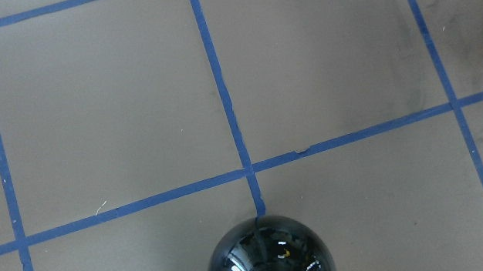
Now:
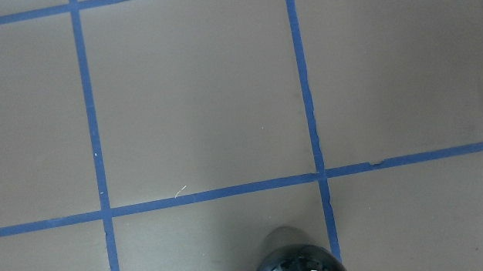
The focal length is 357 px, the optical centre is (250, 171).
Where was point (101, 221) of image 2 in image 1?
[16, 252]
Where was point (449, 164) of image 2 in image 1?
[374, 142]
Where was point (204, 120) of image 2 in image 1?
[119, 130]
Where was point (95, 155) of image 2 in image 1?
[4, 181]
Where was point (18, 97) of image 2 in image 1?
out of view
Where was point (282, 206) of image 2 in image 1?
[211, 208]
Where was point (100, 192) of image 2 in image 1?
[13, 221]
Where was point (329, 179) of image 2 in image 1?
[256, 174]
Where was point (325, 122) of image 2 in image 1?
[245, 117]
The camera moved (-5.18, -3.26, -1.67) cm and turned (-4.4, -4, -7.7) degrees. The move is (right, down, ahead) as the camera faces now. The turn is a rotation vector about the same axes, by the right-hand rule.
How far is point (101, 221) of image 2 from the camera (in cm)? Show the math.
Same point in image 1: (16, 252)
Lens distortion: small
Corrected for the turn = (16, 252) rotated by (4.4, 4, 7.7) degrees = (46, 192)
Disparity in x = 46 − 101 = -55 px
Pixels from centre = 46 − 250 = -204 px
Depth = (focal length × move right − pixels from centre × move ahead) ÷ disparity = (357 × (-5.18) − (-204) × (-1.67)) ÷ (-55) = (-1849.26 − 340.68) ÷ (-55) = -2189.94 ÷ (-55) = 39.8 cm
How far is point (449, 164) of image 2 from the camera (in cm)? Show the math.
Same point in image 1: (374, 142)
Lens distortion: small
Corrected for the turn = (374, 142) rotated by (4.4, 4, 7.7) degrees = (408, 132)
Disparity in x = 408 − 449 = -41 px
Pixels from centre = 408 − 250 = 158 px
Depth = (focal length × move right − pixels from centre × move ahead) ÷ disparity = (357 × (-5.18) − 158 × (-1.67)) ÷ (-41) = (-1849.26 − (-263.86)) ÷ (-41) = -1585.4 ÷ (-41) = 38.7 cm
